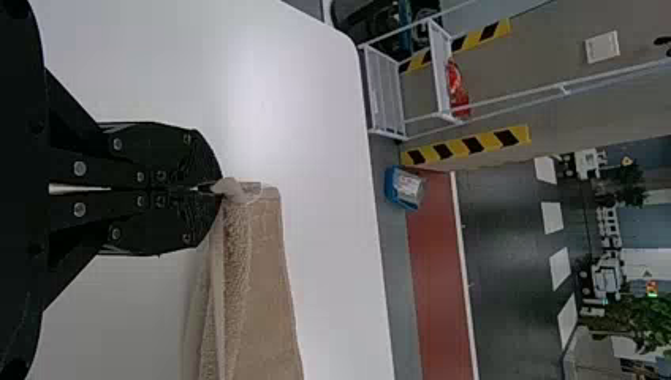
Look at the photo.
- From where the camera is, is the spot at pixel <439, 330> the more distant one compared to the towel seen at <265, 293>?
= yep
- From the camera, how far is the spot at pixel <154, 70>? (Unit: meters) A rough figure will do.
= 0.37
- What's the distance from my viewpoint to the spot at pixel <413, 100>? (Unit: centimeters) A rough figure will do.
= 230
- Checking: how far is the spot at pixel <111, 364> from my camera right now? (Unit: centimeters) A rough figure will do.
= 30
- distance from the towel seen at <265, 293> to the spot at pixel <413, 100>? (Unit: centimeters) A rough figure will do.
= 210
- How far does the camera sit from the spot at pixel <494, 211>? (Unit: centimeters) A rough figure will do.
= 383
